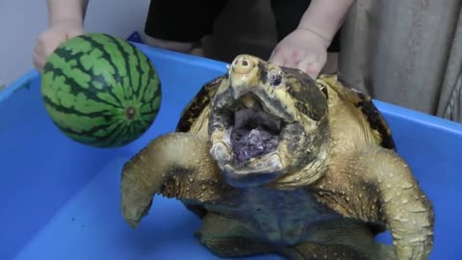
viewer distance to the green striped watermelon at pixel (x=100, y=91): 138 cm.
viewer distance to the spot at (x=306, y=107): 132 cm.
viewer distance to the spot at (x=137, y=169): 153 cm.
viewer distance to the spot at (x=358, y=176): 147 cm.
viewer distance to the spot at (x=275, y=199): 151 cm.
